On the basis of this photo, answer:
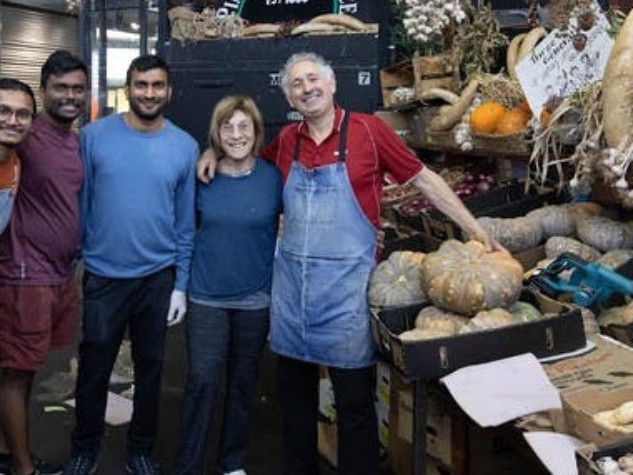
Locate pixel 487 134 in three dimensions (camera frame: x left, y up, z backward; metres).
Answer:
(-0.89, 0.54, -4.49)

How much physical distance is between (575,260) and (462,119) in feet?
5.64

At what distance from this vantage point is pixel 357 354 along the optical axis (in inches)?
128

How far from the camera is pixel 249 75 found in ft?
21.1

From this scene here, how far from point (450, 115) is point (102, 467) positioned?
262cm

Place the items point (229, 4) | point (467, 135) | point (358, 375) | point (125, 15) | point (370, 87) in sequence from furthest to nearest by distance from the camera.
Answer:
point (125, 15)
point (229, 4)
point (370, 87)
point (467, 135)
point (358, 375)

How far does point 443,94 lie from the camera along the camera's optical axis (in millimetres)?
5016

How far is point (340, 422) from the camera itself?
10.9 feet

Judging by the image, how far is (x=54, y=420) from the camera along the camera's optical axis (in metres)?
4.72

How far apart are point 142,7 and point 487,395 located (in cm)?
761

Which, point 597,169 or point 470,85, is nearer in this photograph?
point 597,169

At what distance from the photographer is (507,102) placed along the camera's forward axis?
4.66 m

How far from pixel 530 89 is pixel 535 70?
9cm

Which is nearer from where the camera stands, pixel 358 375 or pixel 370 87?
pixel 358 375

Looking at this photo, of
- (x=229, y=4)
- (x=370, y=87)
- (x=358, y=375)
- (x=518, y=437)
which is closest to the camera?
(x=518, y=437)

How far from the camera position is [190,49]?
6.68 metres

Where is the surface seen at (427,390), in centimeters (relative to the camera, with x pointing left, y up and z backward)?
(-38, -52, -298)

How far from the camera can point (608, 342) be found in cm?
297

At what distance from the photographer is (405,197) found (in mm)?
5345

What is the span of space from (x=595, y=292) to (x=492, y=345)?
65 cm

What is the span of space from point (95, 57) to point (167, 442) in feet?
20.1

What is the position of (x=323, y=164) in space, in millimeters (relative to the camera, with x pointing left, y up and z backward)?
(-28, 278, -3262)

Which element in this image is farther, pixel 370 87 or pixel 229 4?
pixel 229 4
